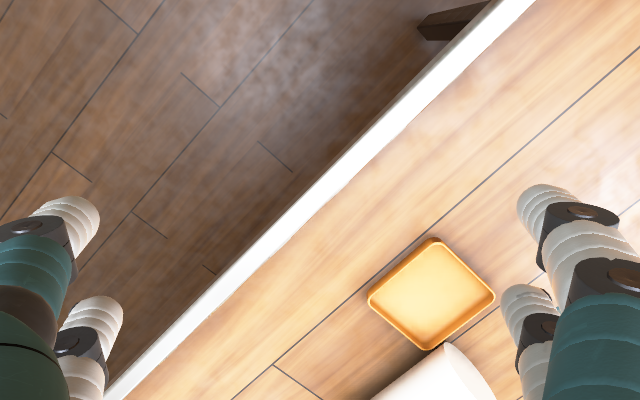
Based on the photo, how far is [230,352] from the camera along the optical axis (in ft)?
1.633

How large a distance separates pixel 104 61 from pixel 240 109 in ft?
1.262

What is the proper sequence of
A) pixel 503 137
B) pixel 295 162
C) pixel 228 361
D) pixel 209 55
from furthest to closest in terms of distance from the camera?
1. pixel 295 162
2. pixel 209 55
3. pixel 228 361
4. pixel 503 137

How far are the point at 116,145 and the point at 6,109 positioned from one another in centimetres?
30.9

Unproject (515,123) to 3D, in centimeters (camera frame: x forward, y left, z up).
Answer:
(40.1, -19.5, 7.6)

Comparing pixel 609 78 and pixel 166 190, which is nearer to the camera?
pixel 609 78

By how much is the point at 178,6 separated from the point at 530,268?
40.79 inches

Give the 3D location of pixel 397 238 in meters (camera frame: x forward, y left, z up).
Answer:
(0.445, -0.086, -0.043)

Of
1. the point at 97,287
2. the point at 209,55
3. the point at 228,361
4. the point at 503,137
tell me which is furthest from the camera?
the point at 97,287

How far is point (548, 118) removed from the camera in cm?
40.0

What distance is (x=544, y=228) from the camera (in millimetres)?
106

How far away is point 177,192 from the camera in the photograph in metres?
1.245

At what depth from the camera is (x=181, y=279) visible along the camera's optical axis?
53.49 inches

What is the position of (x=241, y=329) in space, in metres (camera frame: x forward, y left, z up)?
(0.485, 0.095, -0.156)

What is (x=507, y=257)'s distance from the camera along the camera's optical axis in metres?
0.457

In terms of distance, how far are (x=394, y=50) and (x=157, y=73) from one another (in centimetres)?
65.9

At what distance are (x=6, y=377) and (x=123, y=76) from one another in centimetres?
123.2

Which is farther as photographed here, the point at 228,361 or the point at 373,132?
the point at 228,361

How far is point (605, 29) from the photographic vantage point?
371 millimetres

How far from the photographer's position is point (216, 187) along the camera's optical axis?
4.073 ft

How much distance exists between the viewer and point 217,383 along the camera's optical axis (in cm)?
51.5

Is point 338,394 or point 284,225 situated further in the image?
point 338,394

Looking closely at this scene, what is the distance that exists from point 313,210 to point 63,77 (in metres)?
1.056
